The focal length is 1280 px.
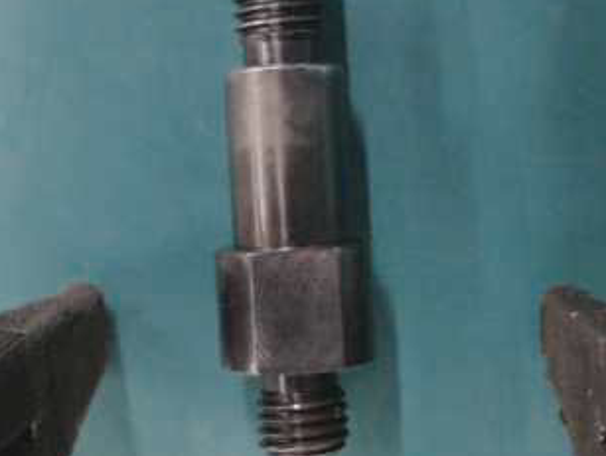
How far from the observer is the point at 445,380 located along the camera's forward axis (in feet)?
0.571

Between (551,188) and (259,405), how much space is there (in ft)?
0.161

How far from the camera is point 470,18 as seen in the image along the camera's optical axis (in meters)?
0.170

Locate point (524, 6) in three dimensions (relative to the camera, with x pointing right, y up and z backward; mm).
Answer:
(29, 29, -171)

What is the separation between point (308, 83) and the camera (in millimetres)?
158

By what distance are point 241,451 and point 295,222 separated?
0.034 metres

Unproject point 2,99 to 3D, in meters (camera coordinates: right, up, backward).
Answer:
(-0.039, 0.016, -0.167)

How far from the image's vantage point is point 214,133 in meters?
0.168

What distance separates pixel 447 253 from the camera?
17.3 centimetres

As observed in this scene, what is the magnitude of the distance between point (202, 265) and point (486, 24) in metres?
0.049

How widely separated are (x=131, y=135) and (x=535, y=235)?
0.056 metres

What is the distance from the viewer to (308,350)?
158mm

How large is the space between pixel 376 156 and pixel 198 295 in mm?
30

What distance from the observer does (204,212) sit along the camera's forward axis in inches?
6.65

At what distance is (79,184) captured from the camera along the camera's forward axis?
6.63 inches

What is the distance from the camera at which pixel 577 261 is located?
17.4 cm

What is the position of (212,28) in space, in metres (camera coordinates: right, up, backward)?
(-0.012, 0.026, -0.167)

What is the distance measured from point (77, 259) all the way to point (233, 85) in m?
0.032
